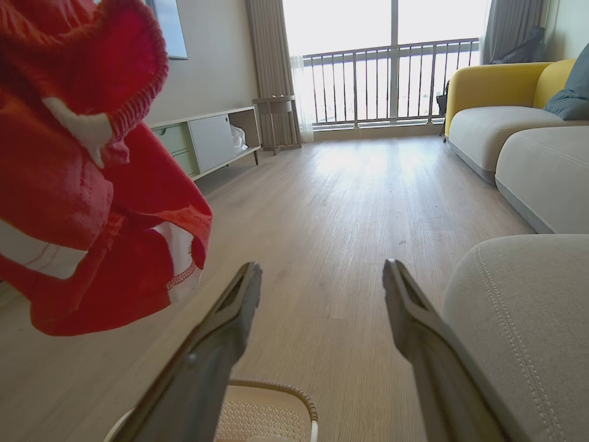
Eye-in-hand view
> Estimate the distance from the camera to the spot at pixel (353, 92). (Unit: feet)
10.7
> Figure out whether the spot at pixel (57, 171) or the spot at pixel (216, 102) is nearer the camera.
spot at pixel (57, 171)
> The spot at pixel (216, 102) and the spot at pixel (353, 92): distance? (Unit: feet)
5.0
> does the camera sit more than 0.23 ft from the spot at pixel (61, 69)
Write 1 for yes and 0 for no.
1
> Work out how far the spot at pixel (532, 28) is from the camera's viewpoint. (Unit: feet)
8.0
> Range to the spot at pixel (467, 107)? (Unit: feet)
7.5
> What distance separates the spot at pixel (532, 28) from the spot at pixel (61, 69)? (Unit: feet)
11.7
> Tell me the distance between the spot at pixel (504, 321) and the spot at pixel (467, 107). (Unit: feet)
8.2
